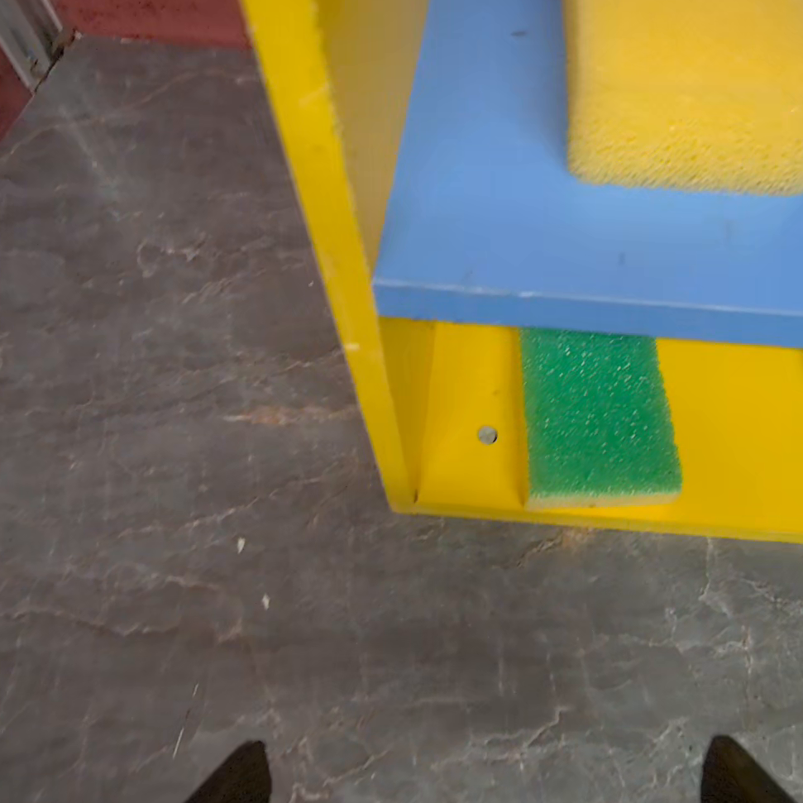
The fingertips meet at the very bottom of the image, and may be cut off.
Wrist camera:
Measured at the fingertips, my distance to the yellow sponge at 714,85 is 5.9 inches.
Measured at the fingertips, my distance to the green sponge at 603,450 is 6.7 inches.
